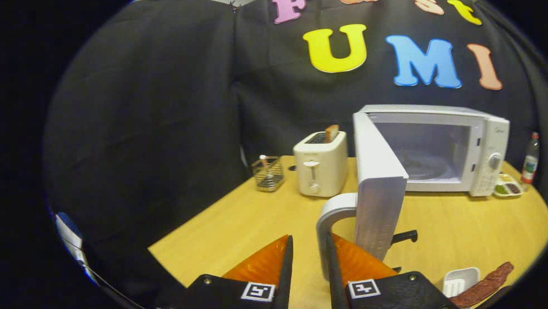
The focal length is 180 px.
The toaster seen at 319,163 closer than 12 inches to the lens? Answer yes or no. no
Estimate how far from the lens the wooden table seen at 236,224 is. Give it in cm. around 44.3 centimeters
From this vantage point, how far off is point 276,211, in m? around 0.463 meters
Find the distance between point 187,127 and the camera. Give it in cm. around 76.8 centimeters
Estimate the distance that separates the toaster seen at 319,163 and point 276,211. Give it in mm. around 186 millimeters
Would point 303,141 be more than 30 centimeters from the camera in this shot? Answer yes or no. yes
